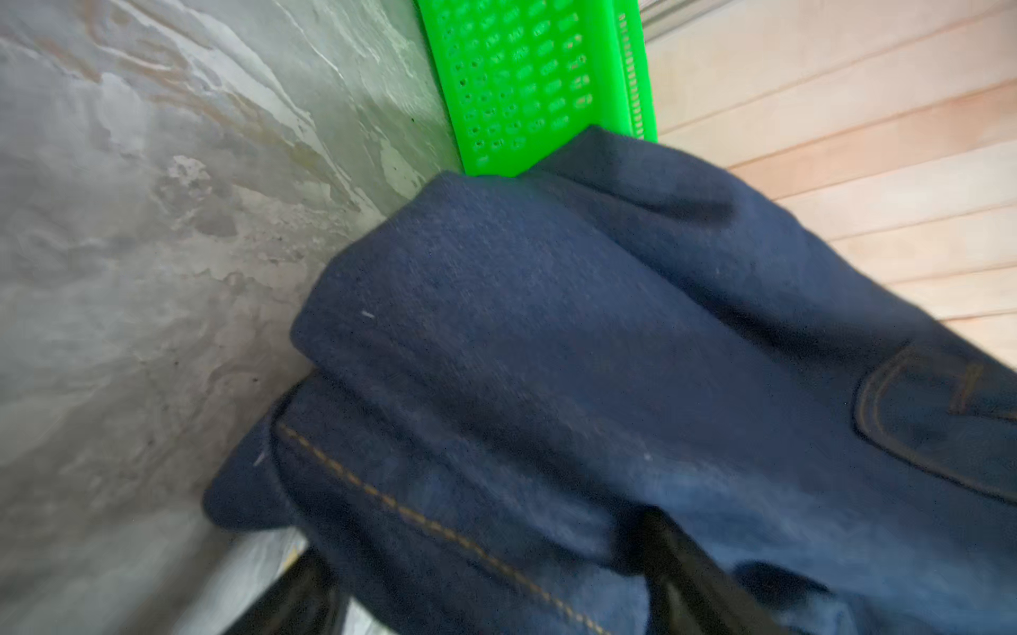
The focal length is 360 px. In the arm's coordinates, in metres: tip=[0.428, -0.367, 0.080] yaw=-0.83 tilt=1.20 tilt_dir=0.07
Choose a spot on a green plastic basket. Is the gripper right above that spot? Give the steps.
Green plastic basket: pixel (542, 64)
Going straight down, the gripper lands at: (494, 534)
Error right in the image ≈ 0.016 m
Error up in the image ≈ 0.175 m
Image right, in the arm's axes = (cos(yaw), sin(yaw)) = (cos(-0.83), sin(-0.83)) = (0.675, -0.738)
Image up, in the arm's axes = (-sin(yaw), cos(yaw)) = (0.738, 0.675)
Move = error right * image right + error up * image up = 0.016 * (0.675, -0.738) + 0.175 * (0.738, 0.675) = (0.140, 0.106) m
Goal = tip + move = (0.428, -0.367) + (0.140, 0.106) = (0.568, -0.261) m
Length of the move = sqrt(0.140^2 + 0.106^2) = 0.176 m
Lined up (within 0.02 m)? 0.176 >= 0.02, so no
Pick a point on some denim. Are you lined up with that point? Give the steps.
Denim: pixel (567, 276)
Going straight down, the gripper lands at: (494, 534)
Error right in the image ≈ 0.003 m
Error up in the image ≈ 0.065 m
Image right, in the arm's axes = (cos(yaw), sin(yaw)) = (cos(-0.83), sin(-0.83)) = (0.675, -0.738)
Image up, in the arm's axes = (-sin(yaw), cos(yaw)) = (0.738, 0.675)
Move = error right * image right + error up * image up = 0.003 * (0.675, -0.738) + 0.065 * (0.738, 0.675) = (0.050, 0.042) m
Goal = tip + move = (0.428, -0.367) + (0.050, 0.042) = (0.478, -0.325) m
Length of the move = sqrt(0.050^2 + 0.042^2) = 0.065 m
Lined up (within 0.02 m)? 0.065 >= 0.02, so no
